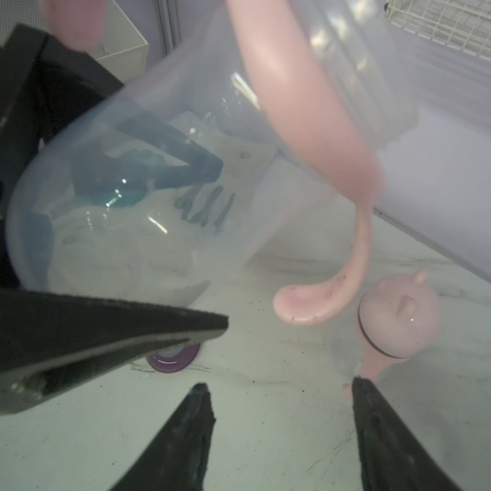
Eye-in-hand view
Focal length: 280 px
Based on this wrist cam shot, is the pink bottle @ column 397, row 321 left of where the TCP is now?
No.
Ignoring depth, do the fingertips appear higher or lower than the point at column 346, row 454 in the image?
Higher.
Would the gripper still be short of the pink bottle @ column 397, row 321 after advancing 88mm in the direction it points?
Yes.
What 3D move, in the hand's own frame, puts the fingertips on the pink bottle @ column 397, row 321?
97mm to the right, 72mm down, 116mm forward.
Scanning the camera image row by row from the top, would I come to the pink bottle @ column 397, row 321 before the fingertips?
Yes.
